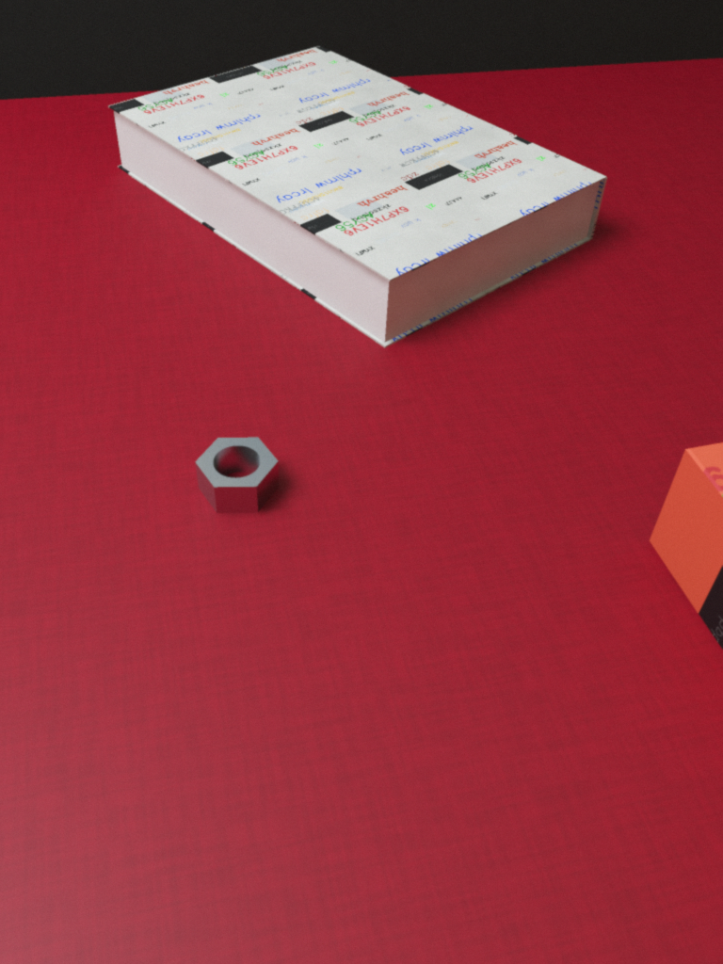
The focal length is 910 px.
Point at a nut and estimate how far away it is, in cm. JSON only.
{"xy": [237, 461], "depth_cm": 33.8}
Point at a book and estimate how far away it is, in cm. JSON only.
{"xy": [358, 186], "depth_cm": 43.3}
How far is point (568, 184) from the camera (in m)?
0.443
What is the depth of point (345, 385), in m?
0.381
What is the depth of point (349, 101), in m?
0.504
